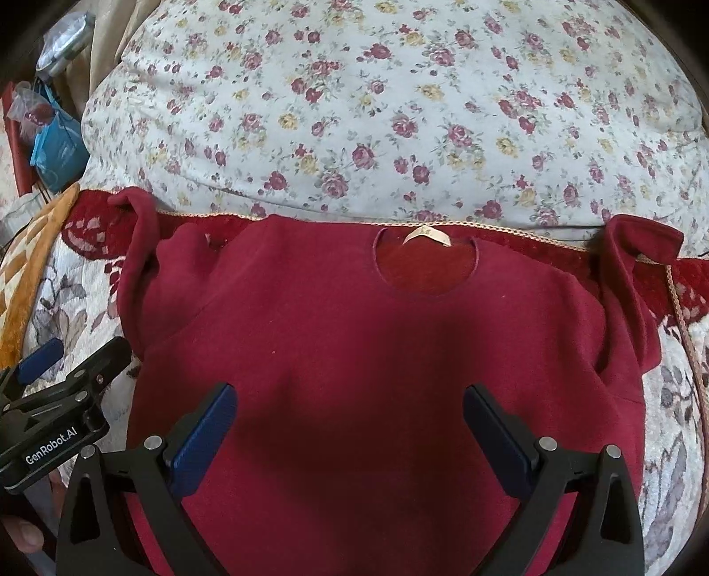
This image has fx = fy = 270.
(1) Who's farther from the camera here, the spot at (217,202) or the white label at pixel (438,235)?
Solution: spot at (217,202)
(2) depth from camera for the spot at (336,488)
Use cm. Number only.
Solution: 11.7
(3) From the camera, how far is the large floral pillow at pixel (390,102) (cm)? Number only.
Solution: 24.6
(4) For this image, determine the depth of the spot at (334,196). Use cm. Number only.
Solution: 30.8
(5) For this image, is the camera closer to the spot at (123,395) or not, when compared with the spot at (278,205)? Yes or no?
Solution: Yes
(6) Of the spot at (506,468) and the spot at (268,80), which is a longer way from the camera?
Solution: spot at (268,80)
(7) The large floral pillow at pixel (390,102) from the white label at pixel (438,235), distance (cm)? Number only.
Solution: 16.8
